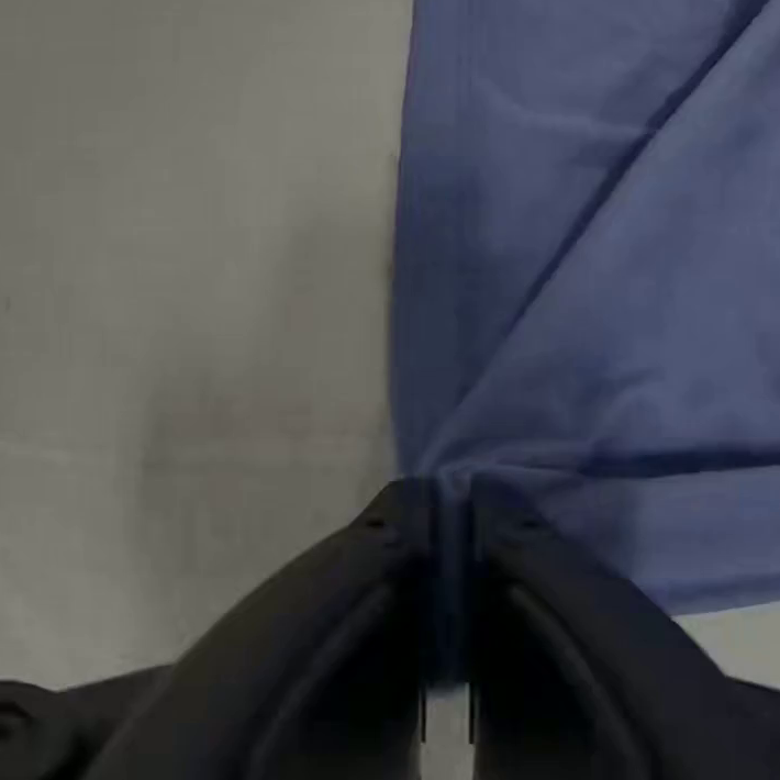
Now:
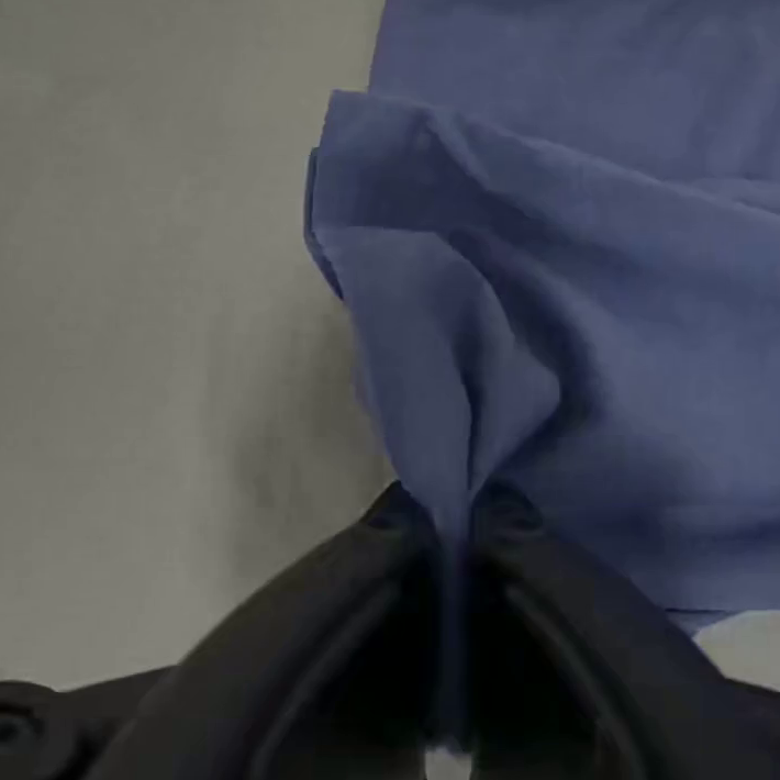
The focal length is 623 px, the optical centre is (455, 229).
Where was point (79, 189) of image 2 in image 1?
[76, 1]
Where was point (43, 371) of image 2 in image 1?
[23, 156]
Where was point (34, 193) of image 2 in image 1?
[29, 7]
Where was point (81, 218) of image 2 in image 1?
[76, 24]
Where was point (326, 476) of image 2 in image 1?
[306, 240]
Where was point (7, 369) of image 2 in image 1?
out of view
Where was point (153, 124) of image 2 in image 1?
out of view
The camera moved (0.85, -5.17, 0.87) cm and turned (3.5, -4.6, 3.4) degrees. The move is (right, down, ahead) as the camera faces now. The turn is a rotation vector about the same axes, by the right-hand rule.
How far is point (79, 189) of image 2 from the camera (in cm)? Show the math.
Same point in image 1: (76, 1)
Lens distortion: too large to triangulate
Depth ≈ 20.9 cm
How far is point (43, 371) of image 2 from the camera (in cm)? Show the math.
Same point in image 1: (23, 156)
Lens distortion: too large to triangulate
Depth ≈ 17.1 cm
